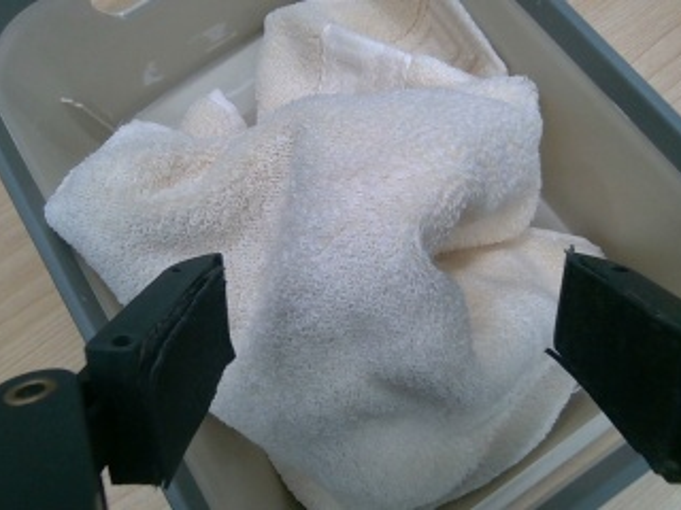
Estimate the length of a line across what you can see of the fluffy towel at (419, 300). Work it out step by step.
Actual size ≈ 14.3 cm
Endpoints: (259, 118), (539, 438)
Size in the image = √((539 - 259)² + (438 - 118)²) = 425 px
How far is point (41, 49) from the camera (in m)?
0.199
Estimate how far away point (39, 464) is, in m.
0.050
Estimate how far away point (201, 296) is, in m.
0.083
